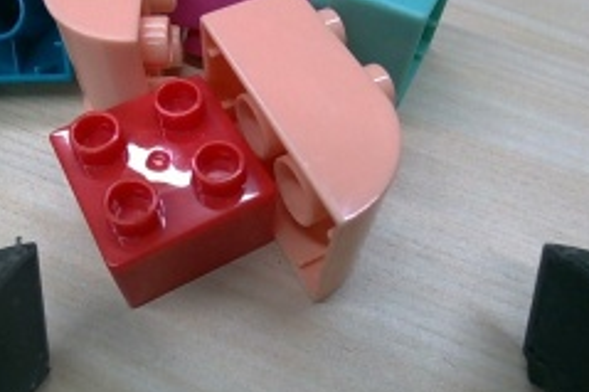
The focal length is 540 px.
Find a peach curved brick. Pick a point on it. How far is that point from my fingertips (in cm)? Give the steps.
Where the fingertips would meet: pixel (278, 260), depth ≈ 11.2 cm
Peach curved brick: pixel (306, 99), depth ≈ 8.6 cm
Forward = object depth - fingertip depth = 8.6 - 11.2 = -2.6 cm
Right of the fingertips ≈ 0.3 cm
Down from the fingertips ≈ -2.7 cm
Distance = √(forward² + right² + down²) = √((-2.6)² + 0.3² + (-2.7)²) = 3.8 cm
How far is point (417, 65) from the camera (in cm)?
12.9
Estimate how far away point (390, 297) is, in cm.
10.4
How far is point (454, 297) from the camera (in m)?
0.104
